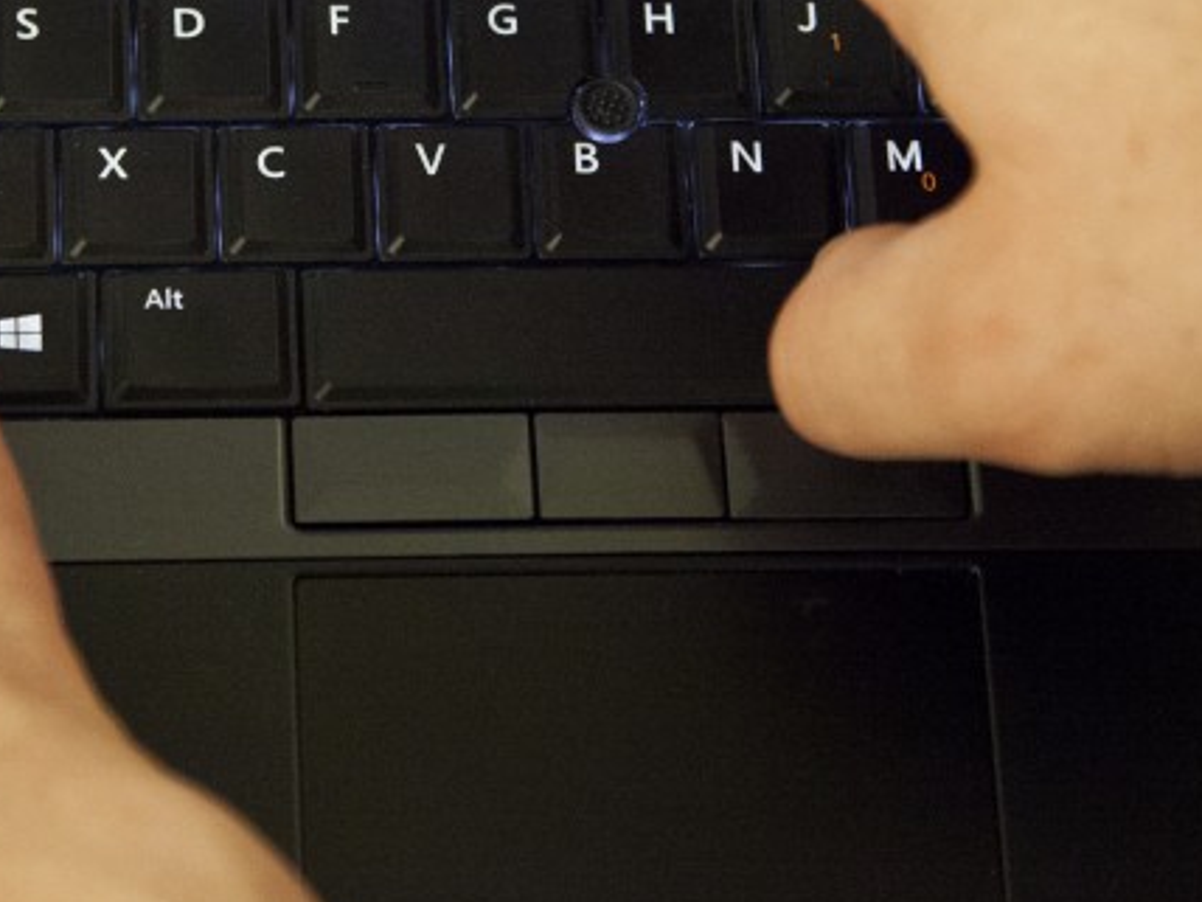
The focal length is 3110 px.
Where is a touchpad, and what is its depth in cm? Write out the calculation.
Position in the image: (650, 760)
Opposite edges: (299, 748), (995, 771)
Size in the image = √((995 − 299)² + (771 − 748)²) = 696 px
Actual size ≈ 8.0 cm
Depth = focal length × actual size ÷ size in the image = 3110 × 8.0 ÷ 696 = 35.7 cm
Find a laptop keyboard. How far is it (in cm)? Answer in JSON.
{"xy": [341, 43], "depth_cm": 37.8}
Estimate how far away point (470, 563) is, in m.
0.365
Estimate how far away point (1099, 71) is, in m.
0.334
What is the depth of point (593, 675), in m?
0.361
